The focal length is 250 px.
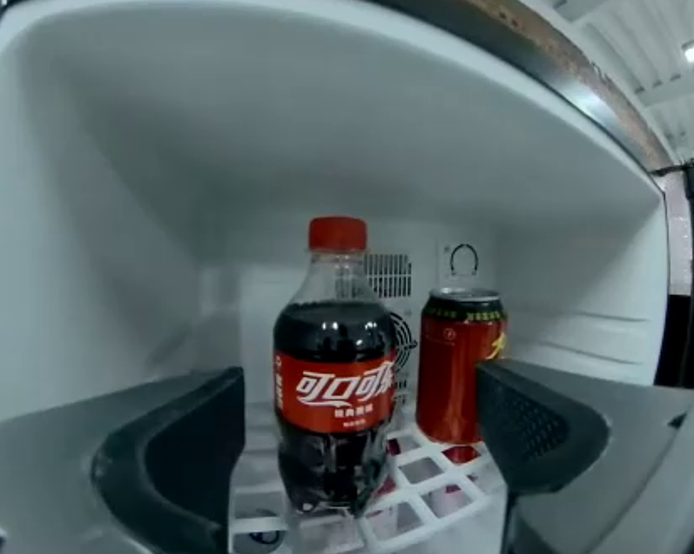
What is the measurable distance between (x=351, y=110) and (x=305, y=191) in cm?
10.0

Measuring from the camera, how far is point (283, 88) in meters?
0.061

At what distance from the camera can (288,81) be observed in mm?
58

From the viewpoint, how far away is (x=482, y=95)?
0.059m

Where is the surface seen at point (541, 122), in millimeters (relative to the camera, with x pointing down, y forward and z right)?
(-53, 66, 70)

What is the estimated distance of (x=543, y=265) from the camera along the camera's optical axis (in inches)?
9.65

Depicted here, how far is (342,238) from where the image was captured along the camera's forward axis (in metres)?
0.117

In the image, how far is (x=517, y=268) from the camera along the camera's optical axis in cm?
27.8

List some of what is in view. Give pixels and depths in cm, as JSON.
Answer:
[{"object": "cola bottle", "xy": [339, 374], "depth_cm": 10.3}, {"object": "red can", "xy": [460, 362], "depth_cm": 16.1}]

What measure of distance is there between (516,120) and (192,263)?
227 millimetres

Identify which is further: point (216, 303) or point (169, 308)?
point (216, 303)

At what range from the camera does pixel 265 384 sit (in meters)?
0.246

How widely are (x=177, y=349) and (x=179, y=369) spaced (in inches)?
0.60

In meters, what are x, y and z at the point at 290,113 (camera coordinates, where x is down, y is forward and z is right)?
(-0.055, 0.075, -0.020)

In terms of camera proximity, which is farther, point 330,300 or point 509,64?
point 330,300

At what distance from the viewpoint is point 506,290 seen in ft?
0.970

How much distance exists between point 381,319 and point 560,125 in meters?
0.108

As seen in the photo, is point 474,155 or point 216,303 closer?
point 474,155
